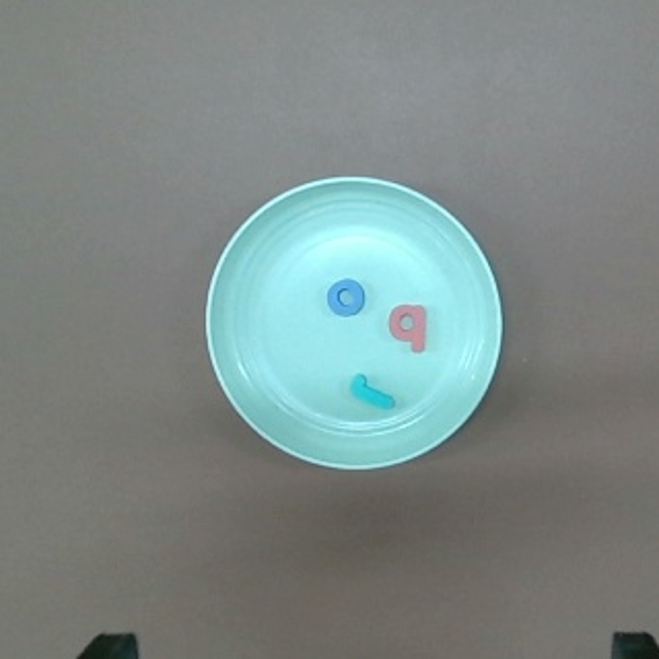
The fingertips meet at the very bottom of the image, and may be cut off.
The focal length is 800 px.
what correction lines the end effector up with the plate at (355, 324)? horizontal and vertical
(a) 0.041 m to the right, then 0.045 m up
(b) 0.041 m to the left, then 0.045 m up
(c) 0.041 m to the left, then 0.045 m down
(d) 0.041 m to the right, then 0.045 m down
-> b
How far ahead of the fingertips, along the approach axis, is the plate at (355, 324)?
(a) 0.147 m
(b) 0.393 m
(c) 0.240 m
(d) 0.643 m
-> b
